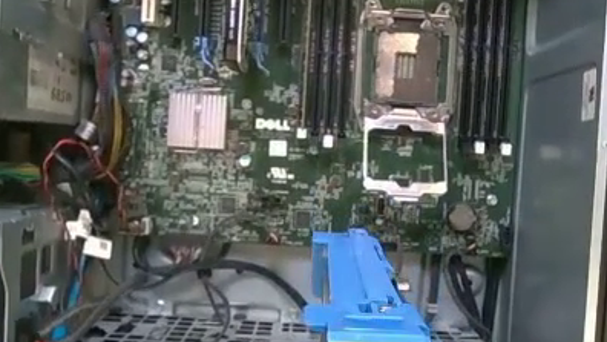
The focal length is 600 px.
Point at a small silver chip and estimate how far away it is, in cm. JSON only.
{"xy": [198, 112], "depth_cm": 45.5}
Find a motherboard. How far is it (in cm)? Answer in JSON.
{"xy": [318, 28], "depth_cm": 46.0}
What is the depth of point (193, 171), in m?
0.465
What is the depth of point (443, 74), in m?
0.465
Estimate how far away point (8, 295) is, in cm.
34.1
